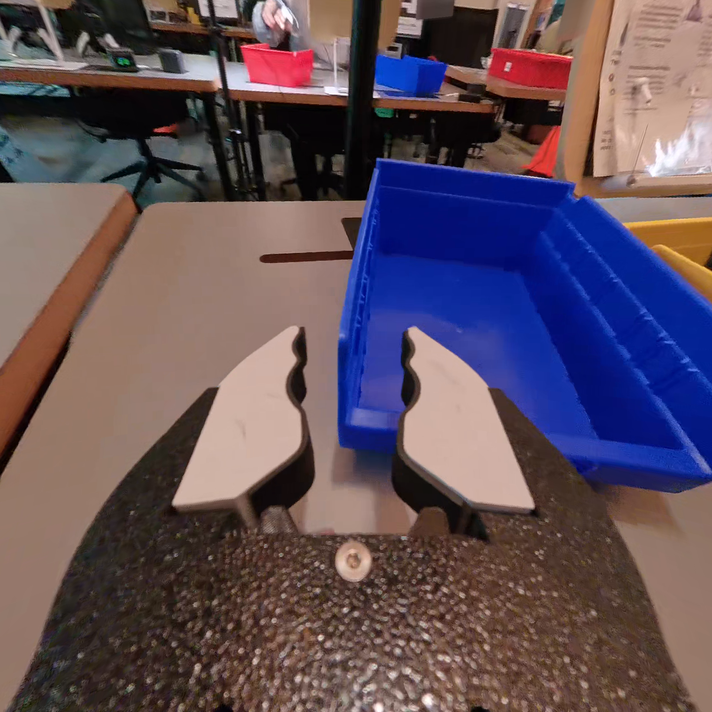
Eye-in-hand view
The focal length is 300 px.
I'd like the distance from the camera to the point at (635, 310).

21.6 centimetres.

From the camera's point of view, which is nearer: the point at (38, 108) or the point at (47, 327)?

The point at (47, 327).

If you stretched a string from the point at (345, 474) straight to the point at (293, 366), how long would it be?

12.3 centimetres.

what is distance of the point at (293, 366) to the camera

9.9 centimetres.

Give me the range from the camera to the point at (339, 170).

216.7 centimetres.

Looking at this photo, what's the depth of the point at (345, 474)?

19.6 centimetres.

